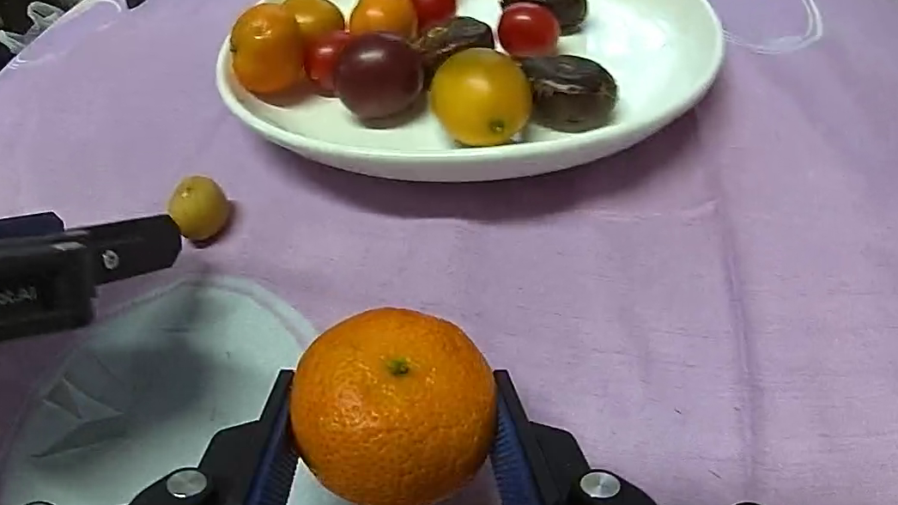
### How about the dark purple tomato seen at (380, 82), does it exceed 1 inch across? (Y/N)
Y

